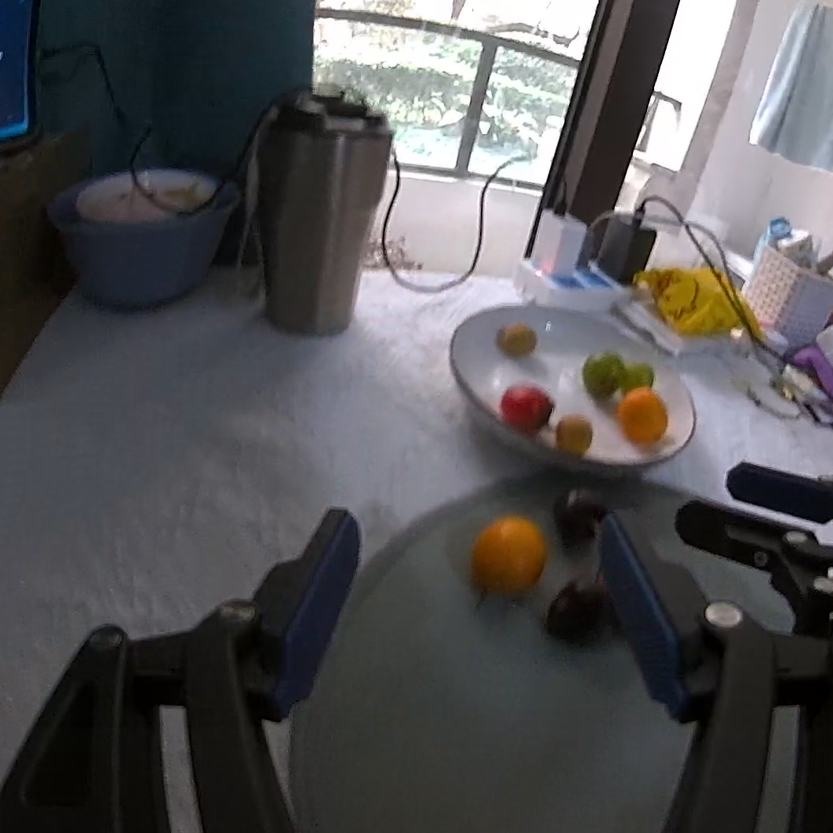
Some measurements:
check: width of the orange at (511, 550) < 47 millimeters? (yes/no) yes
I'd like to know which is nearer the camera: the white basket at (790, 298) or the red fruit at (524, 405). red fruit
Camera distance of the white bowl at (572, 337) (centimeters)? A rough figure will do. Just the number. 38
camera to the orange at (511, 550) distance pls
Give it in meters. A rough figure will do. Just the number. 0.19
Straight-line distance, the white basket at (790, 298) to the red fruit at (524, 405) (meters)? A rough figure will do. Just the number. 0.40
